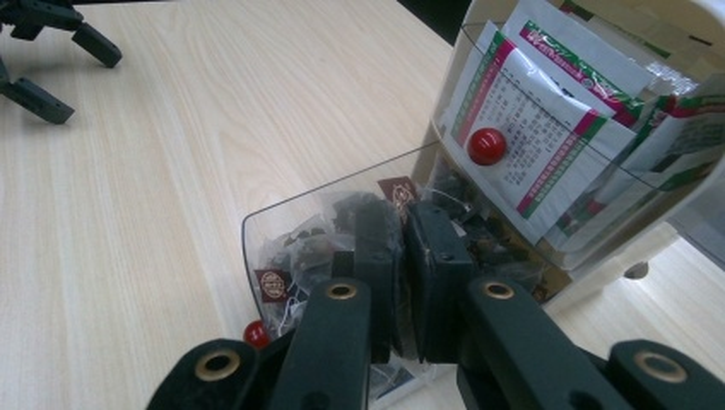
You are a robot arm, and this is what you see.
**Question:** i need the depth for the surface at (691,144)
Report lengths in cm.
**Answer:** 12.7cm.

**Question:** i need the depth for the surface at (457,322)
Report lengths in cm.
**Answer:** 7.9cm.

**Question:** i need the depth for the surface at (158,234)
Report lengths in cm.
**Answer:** 26.8cm.

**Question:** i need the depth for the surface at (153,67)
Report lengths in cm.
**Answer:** 39.5cm.

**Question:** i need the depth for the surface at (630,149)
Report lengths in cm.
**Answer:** 13.2cm.

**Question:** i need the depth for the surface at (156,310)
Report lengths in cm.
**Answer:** 23.4cm.

